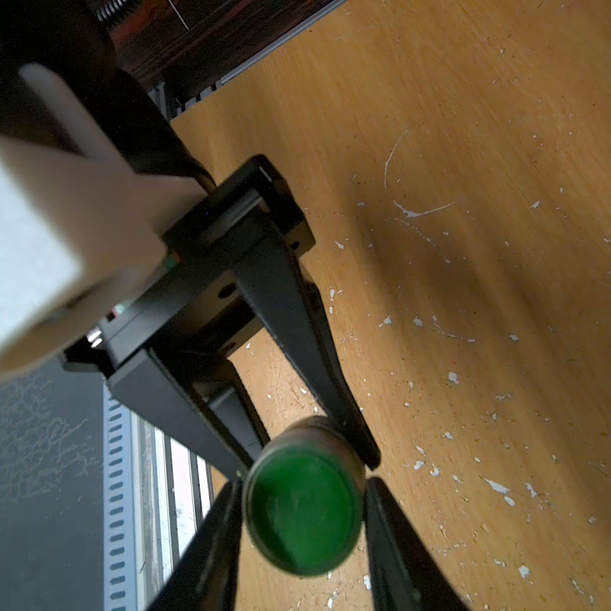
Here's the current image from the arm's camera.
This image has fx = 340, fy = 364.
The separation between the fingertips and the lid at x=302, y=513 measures 0.008 meters.
